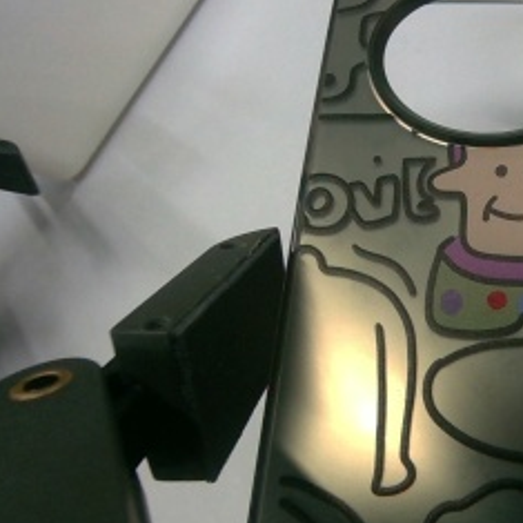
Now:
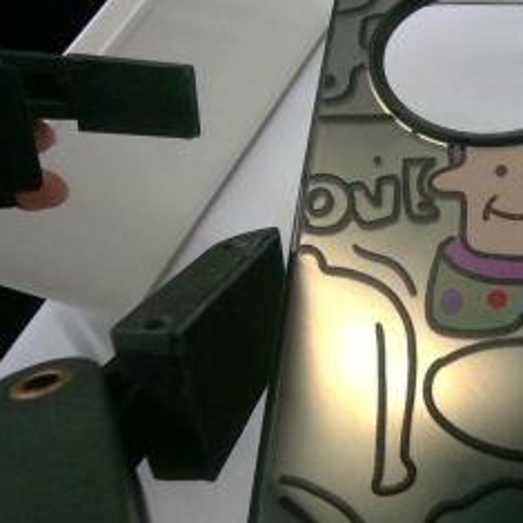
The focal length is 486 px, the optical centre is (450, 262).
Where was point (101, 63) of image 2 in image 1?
out of view
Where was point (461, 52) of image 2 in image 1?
out of view
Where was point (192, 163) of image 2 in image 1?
[125, 35]
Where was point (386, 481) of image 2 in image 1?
moved
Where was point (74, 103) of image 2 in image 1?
out of view
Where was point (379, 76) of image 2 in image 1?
on the gripper
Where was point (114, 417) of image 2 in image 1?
on the gripper
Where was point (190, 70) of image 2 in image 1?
out of view
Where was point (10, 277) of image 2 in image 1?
out of view
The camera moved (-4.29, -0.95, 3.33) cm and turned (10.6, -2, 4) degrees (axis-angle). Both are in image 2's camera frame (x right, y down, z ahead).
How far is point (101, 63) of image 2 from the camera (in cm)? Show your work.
Same point in image 1: out of view, so can't triangulate
Depth ~ 15.2 cm
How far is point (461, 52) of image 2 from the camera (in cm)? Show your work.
Same point in image 1: out of view, so can't triangulate
Depth ~ 25.9 cm
